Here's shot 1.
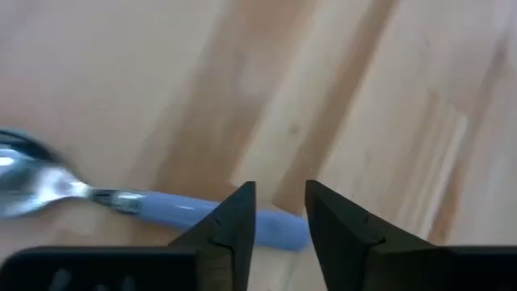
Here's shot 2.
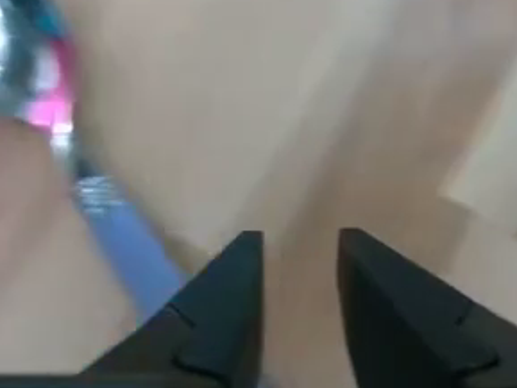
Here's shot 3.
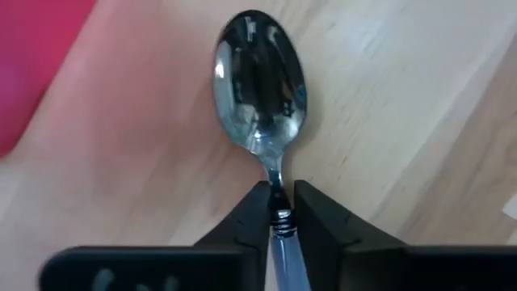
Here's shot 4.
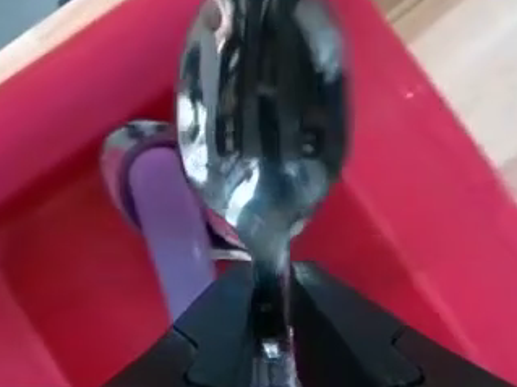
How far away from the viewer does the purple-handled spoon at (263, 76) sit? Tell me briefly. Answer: I'd say 8.5 cm.
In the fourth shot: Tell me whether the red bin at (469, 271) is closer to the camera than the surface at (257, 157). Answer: No.
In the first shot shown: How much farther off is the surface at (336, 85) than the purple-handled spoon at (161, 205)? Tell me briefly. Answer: Just about 3.2 cm.
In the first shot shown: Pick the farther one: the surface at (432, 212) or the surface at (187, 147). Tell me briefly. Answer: I think the surface at (432, 212).
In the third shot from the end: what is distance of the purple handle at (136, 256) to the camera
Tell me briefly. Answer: I'd say 15.1 cm.
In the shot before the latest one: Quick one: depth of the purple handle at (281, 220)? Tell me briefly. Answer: The depth is 9.7 cm.
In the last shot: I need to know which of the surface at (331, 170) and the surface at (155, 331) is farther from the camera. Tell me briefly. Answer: It's the surface at (155, 331).
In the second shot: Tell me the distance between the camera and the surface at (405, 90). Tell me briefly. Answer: It's 15.6 cm away.
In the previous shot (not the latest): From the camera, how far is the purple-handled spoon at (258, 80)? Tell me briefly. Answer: The depth is 8.8 cm.
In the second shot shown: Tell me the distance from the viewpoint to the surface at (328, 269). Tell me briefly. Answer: Somewhere near 15.7 cm.
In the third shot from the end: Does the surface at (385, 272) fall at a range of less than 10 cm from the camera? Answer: Yes.
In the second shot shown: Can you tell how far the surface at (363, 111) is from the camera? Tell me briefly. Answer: 15.7 cm.
